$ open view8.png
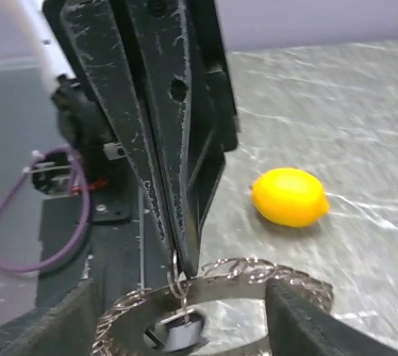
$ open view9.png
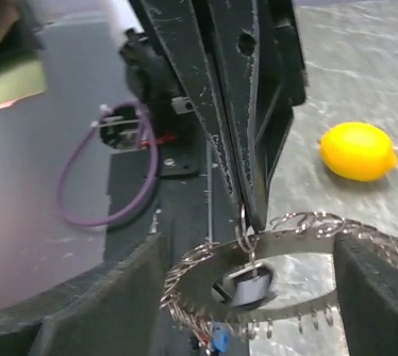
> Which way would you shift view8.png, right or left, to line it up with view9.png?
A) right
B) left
A)
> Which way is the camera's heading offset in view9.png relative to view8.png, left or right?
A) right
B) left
B)
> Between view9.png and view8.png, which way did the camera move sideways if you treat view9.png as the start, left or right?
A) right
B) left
A)
